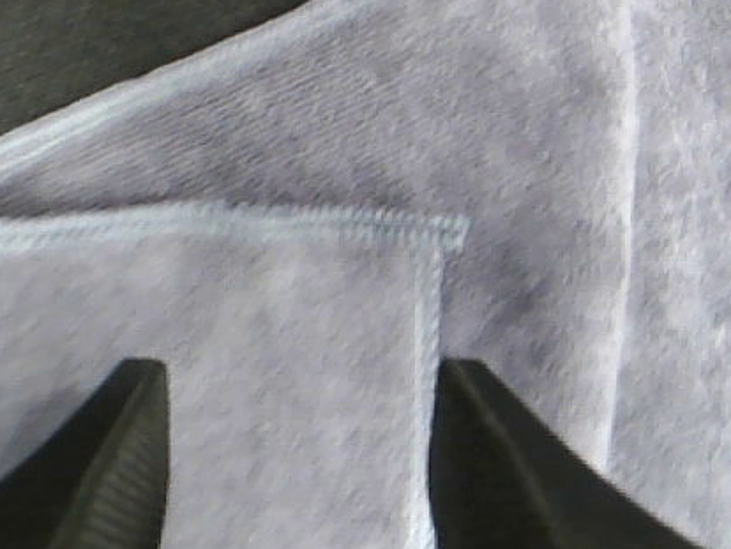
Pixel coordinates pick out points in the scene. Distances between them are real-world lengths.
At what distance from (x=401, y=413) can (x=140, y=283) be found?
0.179 ft

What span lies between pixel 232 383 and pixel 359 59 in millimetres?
66

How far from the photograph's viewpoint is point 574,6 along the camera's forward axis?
0.527ft

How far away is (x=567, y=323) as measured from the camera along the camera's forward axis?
0.173 metres

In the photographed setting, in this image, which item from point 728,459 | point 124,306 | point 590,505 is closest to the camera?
point 590,505

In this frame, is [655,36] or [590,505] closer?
[590,505]

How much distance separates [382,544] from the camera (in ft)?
0.553

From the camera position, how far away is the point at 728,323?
0.603ft

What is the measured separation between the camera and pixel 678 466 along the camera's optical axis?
0.599 ft

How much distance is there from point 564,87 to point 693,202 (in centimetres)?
3.8

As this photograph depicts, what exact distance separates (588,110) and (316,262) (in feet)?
0.192

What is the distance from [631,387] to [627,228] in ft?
0.104

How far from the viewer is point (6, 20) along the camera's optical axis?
153 millimetres

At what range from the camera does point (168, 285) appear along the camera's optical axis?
15.9 cm

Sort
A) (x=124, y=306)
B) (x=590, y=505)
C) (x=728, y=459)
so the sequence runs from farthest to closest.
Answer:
(x=728, y=459) > (x=124, y=306) > (x=590, y=505)

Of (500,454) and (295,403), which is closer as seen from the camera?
(500,454)

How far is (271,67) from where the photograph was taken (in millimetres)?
163

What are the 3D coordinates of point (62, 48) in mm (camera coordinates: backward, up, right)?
(-155, 42, -56)

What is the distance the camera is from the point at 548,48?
0.533ft

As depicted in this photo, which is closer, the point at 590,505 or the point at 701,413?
the point at 590,505

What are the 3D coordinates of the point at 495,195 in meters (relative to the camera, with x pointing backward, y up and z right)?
(-0.170, 0.015, 0.025)

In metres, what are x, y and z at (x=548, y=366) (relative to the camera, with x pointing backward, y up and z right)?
(-0.174, -0.017, 0.035)

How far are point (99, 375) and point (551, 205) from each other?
0.091m
